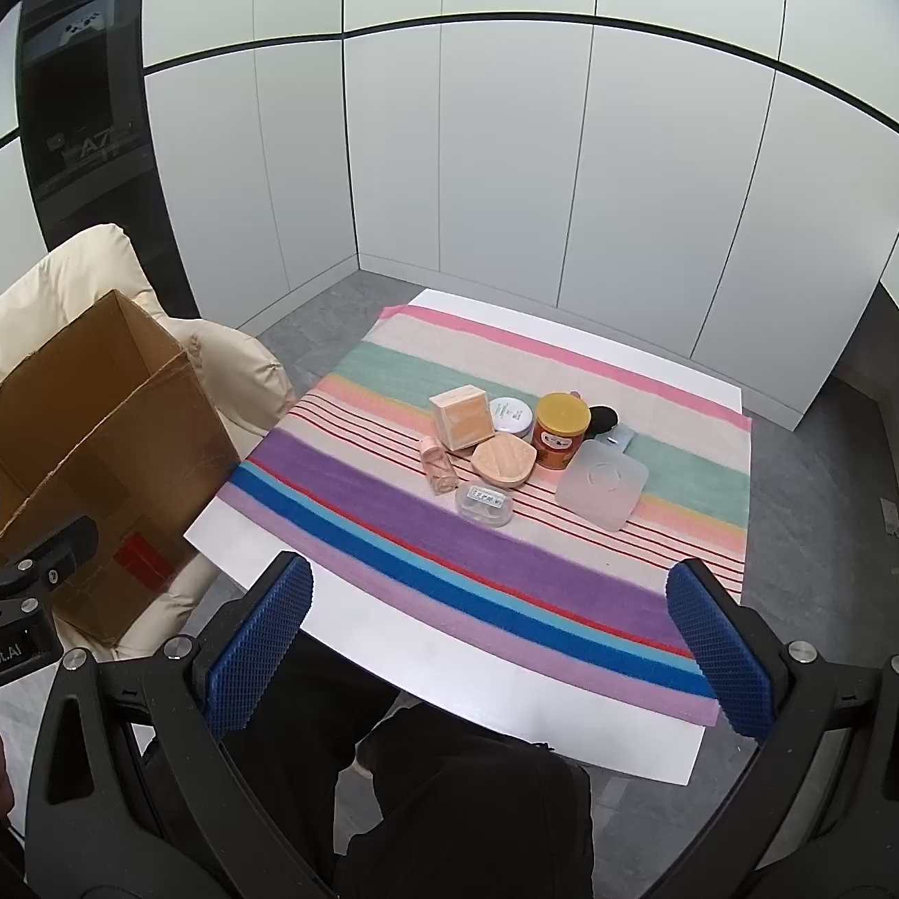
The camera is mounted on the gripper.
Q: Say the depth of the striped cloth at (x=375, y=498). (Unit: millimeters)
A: Approx. 421 millimeters
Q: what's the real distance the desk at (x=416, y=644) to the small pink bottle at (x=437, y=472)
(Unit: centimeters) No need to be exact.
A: Approx. 18 centimeters
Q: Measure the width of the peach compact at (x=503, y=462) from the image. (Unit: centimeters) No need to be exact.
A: Approx. 6 centimeters
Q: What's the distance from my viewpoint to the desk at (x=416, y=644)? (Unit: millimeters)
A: Approx. 327 millimeters
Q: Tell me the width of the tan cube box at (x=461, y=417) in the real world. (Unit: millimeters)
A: Approx. 58 millimeters
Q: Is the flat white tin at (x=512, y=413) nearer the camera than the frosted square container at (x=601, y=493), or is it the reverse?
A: The frosted square container
